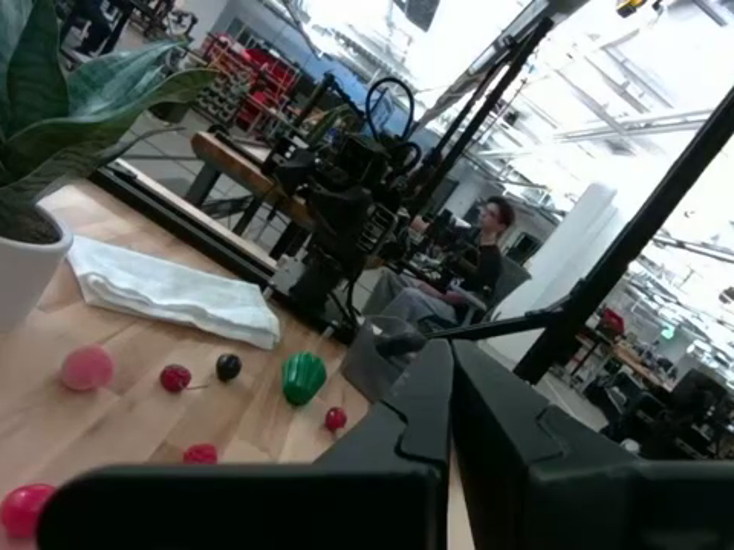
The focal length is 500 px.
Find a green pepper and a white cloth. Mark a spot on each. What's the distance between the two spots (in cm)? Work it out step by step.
Green pepper: pixel (303, 368), depth ≈ 53.9 cm
White cloth: pixel (132, 283), depth ≈ 50.3 cm
Difference across the image ≈ 19.2 cm
Depth difference = 53.9 - 50.3 = 3.6 cm
Total distance = sqrt(difference across the image^2 + depth difference^2) = sqrt(19.2^2 + 3.6^2) = 19.5 cm
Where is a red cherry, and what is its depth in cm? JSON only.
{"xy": [176, 376], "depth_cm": 42.4}
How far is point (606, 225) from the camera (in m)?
4.67
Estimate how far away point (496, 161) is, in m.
5.39
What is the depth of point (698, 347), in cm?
482.1
